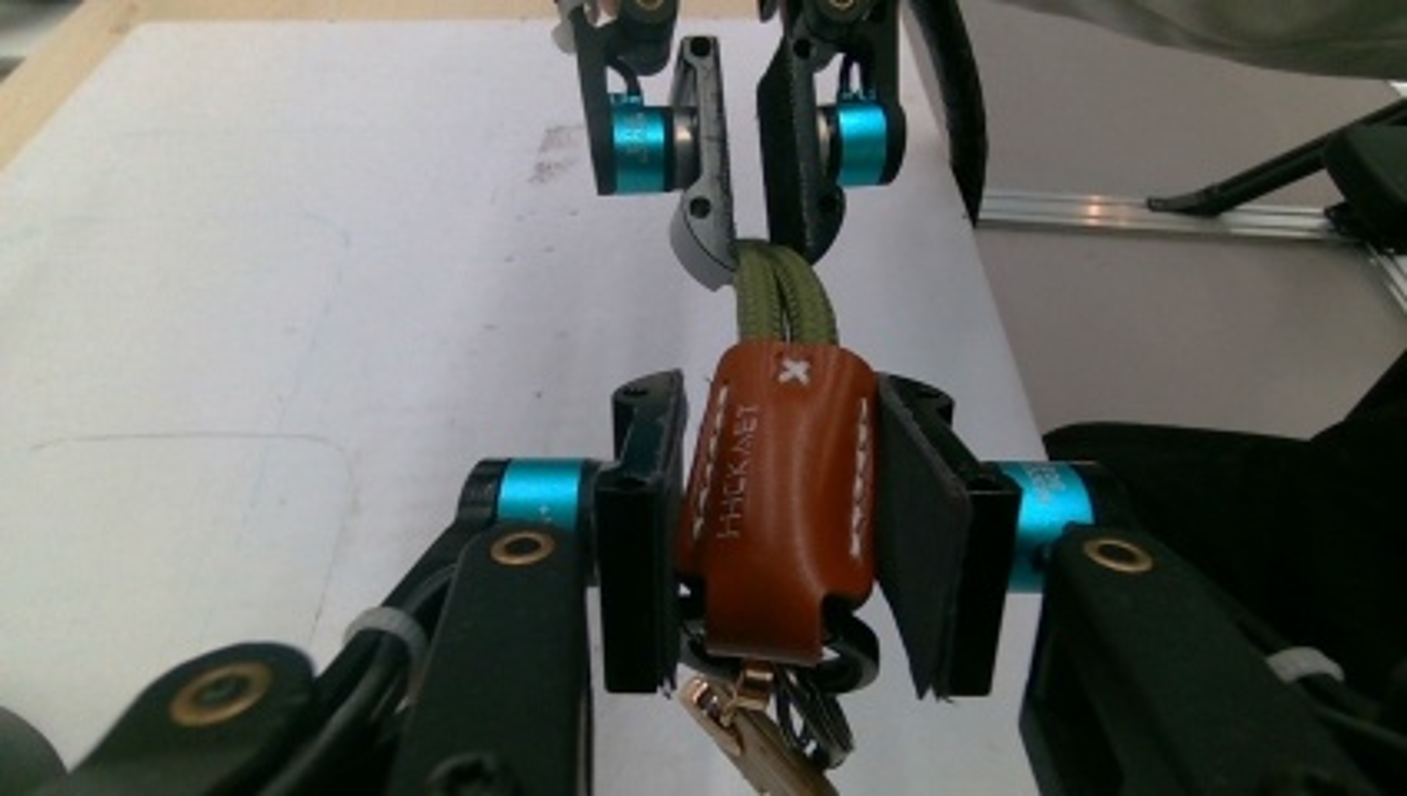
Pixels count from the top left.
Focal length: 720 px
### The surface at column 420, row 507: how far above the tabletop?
0.0 centimetres

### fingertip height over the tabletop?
14.4 centimetres

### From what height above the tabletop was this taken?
24.1 centimetres

